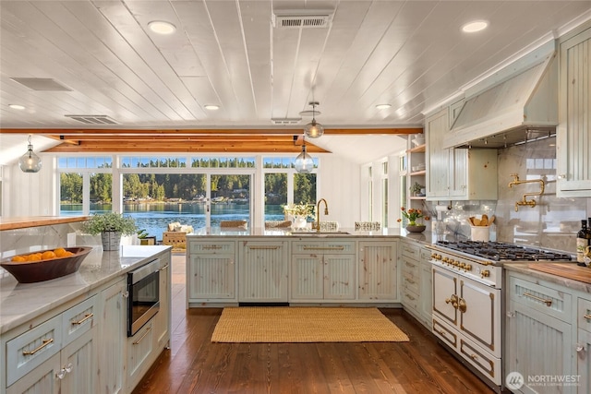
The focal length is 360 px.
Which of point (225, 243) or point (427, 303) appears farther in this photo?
point (225, 243)

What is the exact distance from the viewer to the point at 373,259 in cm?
444

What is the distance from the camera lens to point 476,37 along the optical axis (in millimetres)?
2385

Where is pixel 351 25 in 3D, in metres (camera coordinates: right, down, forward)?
(0.34, -1.04, 2.20)

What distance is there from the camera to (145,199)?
909cm

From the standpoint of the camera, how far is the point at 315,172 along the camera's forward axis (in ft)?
30.5

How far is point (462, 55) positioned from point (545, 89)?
62cm

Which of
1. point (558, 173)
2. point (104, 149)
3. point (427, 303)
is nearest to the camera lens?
point (558, 173)

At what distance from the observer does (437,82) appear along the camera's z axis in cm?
331

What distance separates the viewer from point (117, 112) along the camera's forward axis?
4.45 m

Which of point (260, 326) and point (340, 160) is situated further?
point (340, 160)

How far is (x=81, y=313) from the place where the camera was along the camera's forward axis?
176cm

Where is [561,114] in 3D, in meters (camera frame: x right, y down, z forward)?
(1.69, -0.52, 2.31)

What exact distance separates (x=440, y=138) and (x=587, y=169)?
2.07m

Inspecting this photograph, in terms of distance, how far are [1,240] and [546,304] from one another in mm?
3129

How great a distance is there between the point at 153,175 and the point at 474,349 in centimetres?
816

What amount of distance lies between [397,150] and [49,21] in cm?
540

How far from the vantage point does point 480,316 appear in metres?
2.60

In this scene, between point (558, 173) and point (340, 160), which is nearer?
point (558, 173)

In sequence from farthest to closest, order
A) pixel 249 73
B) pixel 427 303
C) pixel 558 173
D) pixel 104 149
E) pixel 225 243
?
pixel 104 149 → pixel 225 243 → pixel 427 303 → pixel 249 73 → pixel 558 173

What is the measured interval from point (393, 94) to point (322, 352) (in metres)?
2.57

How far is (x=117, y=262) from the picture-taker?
2420mm

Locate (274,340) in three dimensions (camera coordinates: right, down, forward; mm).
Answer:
(-195, 1341, 3408)
